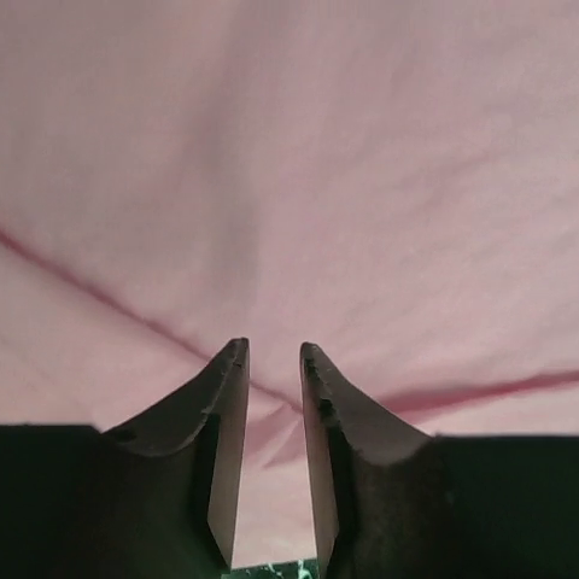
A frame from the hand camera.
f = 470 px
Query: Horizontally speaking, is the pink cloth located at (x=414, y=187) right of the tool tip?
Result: Yep.
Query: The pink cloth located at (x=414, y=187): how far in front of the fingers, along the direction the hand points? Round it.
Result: Something like 8 centimeters.
